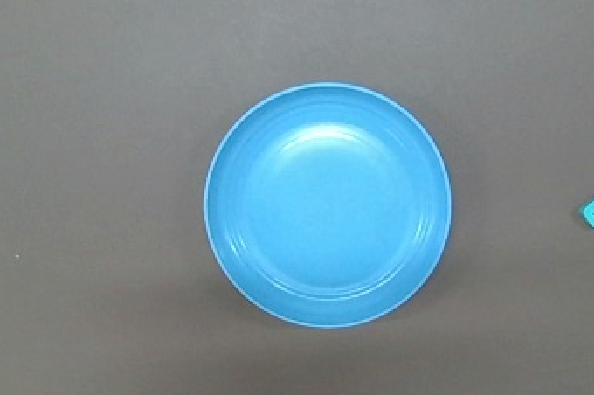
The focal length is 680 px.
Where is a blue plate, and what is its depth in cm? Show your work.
Pixel: (329, 187)
Edge pixels: (205, 205), (449, 205)
Size in the image = 449 - 205 = 244 px
Physical size ~ 19.6 cm
Distance = focal length * physical size / size in the image = 680 * 19.6 / 244 = 54.6 cm
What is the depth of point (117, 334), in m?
0.593
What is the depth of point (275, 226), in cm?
56.4
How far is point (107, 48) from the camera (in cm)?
55.1
